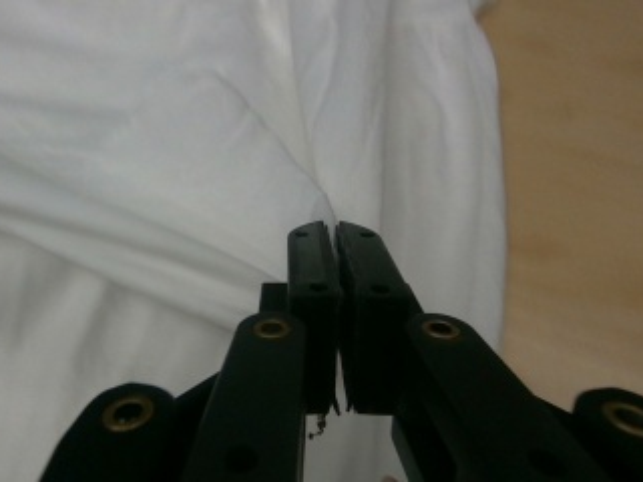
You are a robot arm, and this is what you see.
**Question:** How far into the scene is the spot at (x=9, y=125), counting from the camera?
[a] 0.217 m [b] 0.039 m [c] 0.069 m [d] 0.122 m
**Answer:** a

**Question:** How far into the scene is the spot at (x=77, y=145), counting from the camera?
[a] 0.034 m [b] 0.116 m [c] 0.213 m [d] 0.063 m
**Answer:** c

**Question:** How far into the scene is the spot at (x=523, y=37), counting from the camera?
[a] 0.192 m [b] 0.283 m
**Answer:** b

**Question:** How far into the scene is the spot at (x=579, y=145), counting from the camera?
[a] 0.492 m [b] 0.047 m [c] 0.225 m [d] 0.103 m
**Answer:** c

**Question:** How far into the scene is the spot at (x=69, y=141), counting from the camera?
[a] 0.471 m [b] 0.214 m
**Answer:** b

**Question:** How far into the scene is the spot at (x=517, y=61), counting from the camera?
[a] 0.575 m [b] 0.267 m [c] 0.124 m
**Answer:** b

